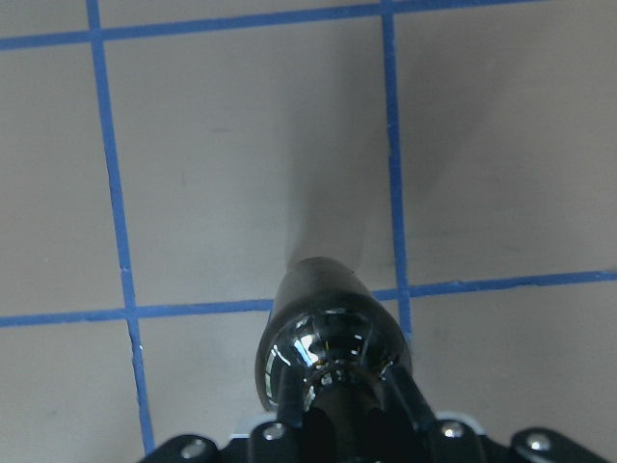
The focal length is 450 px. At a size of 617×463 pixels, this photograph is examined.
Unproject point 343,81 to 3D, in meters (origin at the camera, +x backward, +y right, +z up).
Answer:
(-0.371, 0.026, 0.124)

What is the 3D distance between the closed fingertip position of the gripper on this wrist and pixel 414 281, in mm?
245

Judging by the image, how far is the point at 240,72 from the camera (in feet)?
1.22

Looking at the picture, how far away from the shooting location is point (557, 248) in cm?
38.8

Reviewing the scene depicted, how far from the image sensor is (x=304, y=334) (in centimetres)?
20.1

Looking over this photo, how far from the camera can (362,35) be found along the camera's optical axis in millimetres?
366

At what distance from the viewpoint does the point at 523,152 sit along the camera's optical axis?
0.38m

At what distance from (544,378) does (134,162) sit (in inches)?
16.17

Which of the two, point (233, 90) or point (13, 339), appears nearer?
point (233, 90)

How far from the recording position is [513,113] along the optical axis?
14.72 inches

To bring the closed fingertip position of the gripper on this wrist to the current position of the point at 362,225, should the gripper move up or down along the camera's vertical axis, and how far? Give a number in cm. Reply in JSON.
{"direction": "up", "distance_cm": 6.3}

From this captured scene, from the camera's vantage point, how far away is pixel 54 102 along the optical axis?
37.5cm

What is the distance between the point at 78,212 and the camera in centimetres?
38.7

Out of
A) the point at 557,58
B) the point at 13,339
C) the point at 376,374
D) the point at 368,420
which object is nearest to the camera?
the point at 368,420

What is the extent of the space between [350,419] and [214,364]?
11.27 inches

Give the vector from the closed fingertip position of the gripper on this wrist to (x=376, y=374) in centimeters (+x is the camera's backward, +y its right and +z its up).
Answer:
(-2.7, 1.5, -0.2)

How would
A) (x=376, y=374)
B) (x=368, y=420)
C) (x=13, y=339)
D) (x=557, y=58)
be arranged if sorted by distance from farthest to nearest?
(x=13, y=339)
(x=557, y=58)
(x=376, y=374)
(x=368, y=420)

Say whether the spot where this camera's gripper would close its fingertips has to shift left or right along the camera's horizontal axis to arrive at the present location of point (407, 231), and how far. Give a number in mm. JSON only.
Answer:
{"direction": "right", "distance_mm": 70}

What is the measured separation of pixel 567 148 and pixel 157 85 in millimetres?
349

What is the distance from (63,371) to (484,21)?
1.564ft

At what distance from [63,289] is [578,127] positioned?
46.8cm

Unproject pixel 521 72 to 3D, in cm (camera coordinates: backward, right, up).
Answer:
(-37.0, 17.3, 13.1)

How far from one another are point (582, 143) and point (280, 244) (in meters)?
0.27

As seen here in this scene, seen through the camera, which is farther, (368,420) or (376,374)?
(376,374)

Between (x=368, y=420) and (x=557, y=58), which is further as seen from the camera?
(x=557, y=58)

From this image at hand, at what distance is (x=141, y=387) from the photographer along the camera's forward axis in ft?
1.33

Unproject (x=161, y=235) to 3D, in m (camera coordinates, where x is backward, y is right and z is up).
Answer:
(-0.389, -0.132, -0.004)
